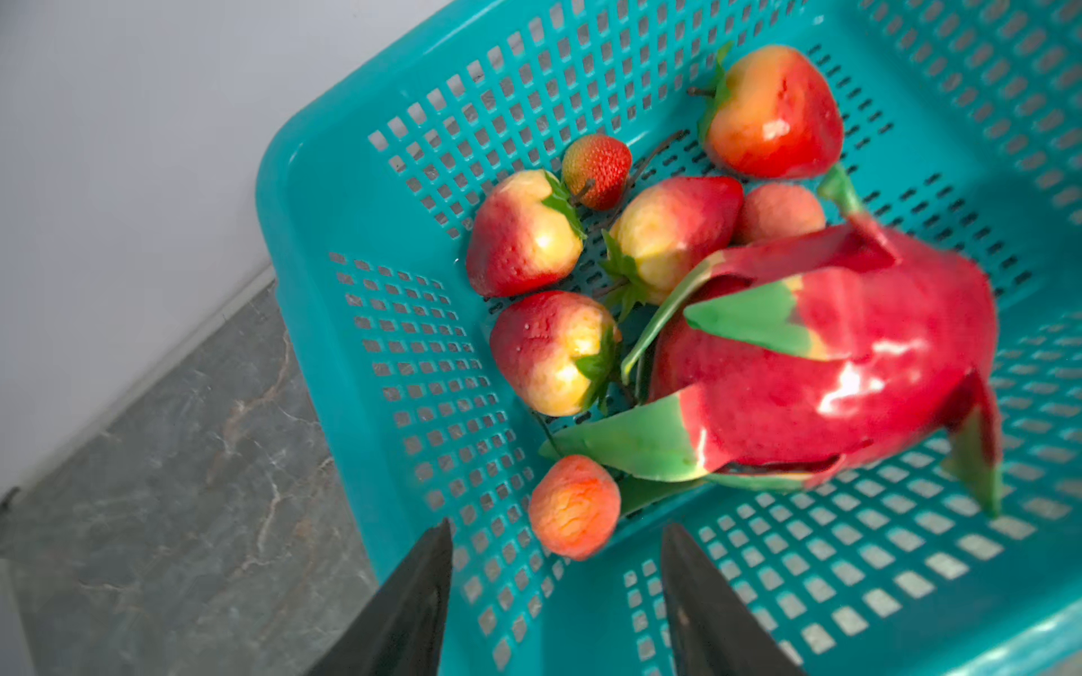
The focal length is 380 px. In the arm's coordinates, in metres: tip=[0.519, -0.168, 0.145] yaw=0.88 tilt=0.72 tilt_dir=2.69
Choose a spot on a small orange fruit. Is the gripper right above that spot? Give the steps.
Small orange fruit: at (573, 506)
Where the gripper would land: (576, 501)
Offset right in the picture ~ -0.001 m
Offset up in the picture ~ -0.002 m
Picture right, in the arm's axes = (cos(yaw), sin(yaw)) = (cos(0.88), sin(0.88)) = (0.637, 0.771)
Picture up, in the arm's axes = (-sin(yaw), cos(yaw)) = (-0.771, 0.637)
Move = offset right * picture right + offset up * picture up = -0.001 * (0.637, 0.771) + (-0.002) * (-0.771, 0.637) = (0.001, -0.002) m
Goal = tip + move = (0.519, -0.168) + (0.001, -0.002) = (0.520, -0.170) m
Length of the move = sqrt(0.001**2 + (-0.002)**2) = 0.002 m
Lined up (within 0.02 m)? 0.002 < 0.02, so yes
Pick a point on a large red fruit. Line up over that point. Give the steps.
Large red fruit: at (832, 362)
Where the gripper would land: (576, 501)
Offset right in the picture ~ 0.084 m
Offset up in the picture ~ 0.046 m
Picture right, in the arm's axes = (cos(yaw), sin(yaw)) = (cos(0.88), sin(0.88)) = (0.637, 0.771)
Picture up, in the arm's axes = (-sin(yaw), cos(yaw)) = (-0.771, 0.637)
Move = offset right * picture right + offset up * picture up = 0.084 * (0.637, 0.771) + 0.046 * (-0.771, 0.637) = (0.018, 0.094) m
Goal = tip + move = (0.519, -0.168) + (0.018, 0.094) = (0.537, -0.074) m
Length of the move = sqrt(0.018**2 + 0.094**2) = 0.096 m
Already lined up (within 0.02 m)? 0.096 >= 0.02, so no
